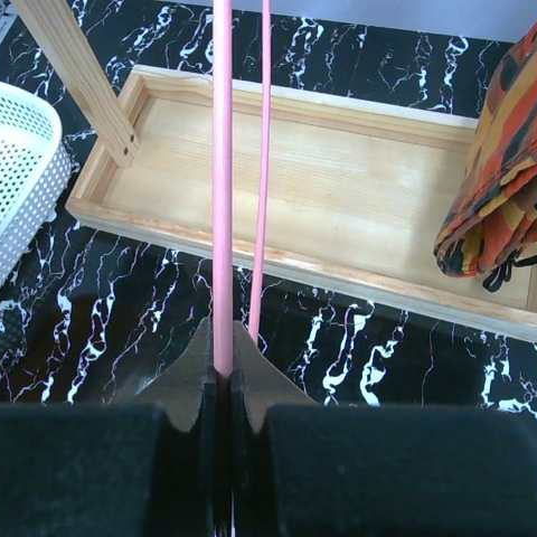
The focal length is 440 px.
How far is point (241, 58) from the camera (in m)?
0.66
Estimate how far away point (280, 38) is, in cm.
66.0
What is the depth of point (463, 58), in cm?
60.3
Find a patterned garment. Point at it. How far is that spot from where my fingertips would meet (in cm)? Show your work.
Where the fingertips would meet: pixel (222, 330), depth ≈ 14.9 cm
Patterned garment: pixel (518, 198), depth ≈ 27.9 cm
Ahead = object depth - fingertip depth = 27.9 - 14.9 = 13.0 cm
Right of the fingertips ≈ 18.9 cm
Down from the fingertips ≈ -6.8 cm
Distance = sqrt(ahead^2 + right^2 + down^2) = sqrt(13.0^2 + 18.9^2 + (-6.8)^2) = 23.9 cm
